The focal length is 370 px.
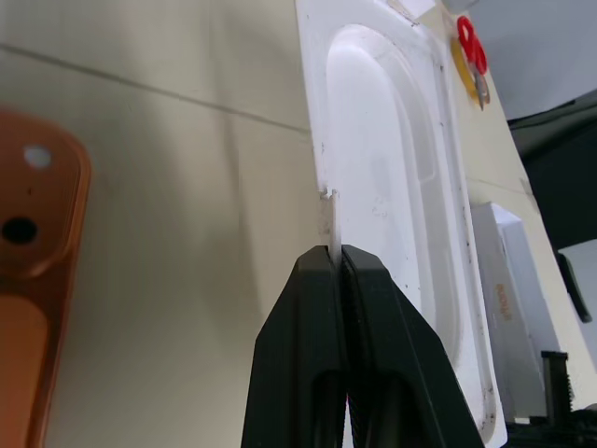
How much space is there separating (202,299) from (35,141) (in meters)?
0.067

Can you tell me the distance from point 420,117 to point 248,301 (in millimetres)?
120

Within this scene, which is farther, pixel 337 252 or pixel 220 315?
pixel 220 315

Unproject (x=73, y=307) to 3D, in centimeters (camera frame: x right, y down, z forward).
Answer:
(-6.1, 2.2, 9.9)

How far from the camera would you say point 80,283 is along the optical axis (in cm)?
10.2

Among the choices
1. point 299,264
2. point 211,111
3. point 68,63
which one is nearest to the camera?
point 299,264

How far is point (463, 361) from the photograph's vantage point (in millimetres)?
149

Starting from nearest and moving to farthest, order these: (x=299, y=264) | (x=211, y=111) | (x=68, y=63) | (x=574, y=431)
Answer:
(x=299, y=264) < (x=68, y=63) < (x=211, y=111) < (x=574, y=431)

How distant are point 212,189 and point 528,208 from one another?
0.580 metres

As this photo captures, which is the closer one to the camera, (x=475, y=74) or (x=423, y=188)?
(x=423, y=188)

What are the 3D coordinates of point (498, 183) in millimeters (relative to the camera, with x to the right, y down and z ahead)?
(259, -55, 479)

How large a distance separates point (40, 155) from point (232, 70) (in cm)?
9.7

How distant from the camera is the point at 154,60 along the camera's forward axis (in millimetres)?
143

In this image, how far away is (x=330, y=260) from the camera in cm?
8.6

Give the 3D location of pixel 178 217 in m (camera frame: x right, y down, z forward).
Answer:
(-0.042, -0.003, 0.129)

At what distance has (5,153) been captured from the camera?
3.71 inches

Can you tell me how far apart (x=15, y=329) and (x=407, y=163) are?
0.156 m

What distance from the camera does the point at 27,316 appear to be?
90 mm

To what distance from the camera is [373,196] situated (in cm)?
15.2

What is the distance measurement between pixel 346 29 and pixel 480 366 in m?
0.152

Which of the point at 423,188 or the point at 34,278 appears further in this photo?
the point at 423,188

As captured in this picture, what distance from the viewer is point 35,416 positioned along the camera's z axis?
0.281ft

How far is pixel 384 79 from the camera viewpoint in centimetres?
17.7
